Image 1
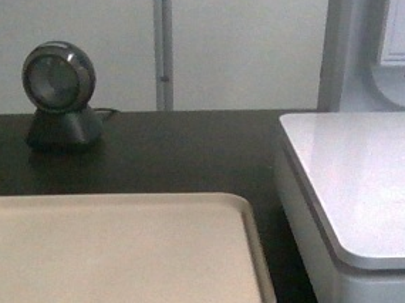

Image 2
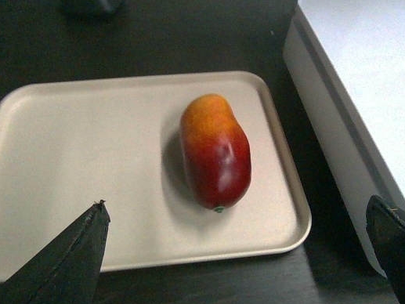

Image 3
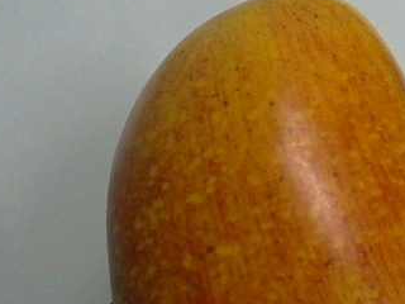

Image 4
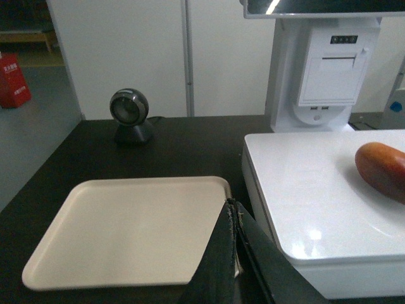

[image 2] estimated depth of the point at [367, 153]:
23cm.
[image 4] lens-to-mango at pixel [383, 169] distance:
33cm.
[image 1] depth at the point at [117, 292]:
46cm.
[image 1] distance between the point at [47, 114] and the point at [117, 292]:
36cm.
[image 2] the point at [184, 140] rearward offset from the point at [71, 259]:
19cm.
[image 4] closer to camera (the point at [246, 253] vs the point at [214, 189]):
The point at [246, 253].
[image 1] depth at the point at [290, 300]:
45cm.
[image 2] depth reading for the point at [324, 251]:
26cm.
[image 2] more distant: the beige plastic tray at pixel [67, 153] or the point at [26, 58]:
The point at [26, 58].
